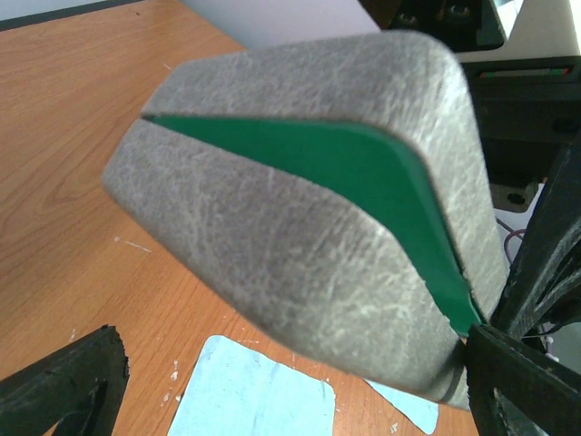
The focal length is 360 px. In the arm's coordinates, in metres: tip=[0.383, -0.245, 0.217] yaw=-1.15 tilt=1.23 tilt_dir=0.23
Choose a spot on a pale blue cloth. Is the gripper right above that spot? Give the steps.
Pale blue cloth: at (422, 412)
Going straight down, the gripper lands at: (292, 349)
Error right in the picture ≈ 0.268 m
Error up in the picture ≈ 0.066 m, after correcting for the viewing angle (in raw pixels, the point is below the landing spot)
Picture right, in the arm's axes = (cos(yaw), sin(yaw)) = (cos(-1.15), sin(-1.15)) = (0.408, -0.913)
Picture up, in the arm's axes = (-sin(yaw), cos(yaw)) = (0.913, 0.408)
Move = error right · picture right + error up · picture up = 0.268 · (0.408, -0.913) + 0.066 · (0.913, 0.408) = (0.170, -0.218) m
Goal = tip + move = (0.383, -0.245) + (0.170, -0.218) = (0.553, -0.463) m
Distance to move = √(0.170² + (-0.218)²) = 0.276 m
Lined up (within 0.02 m)? 0.276 ≥ 0.02, so no
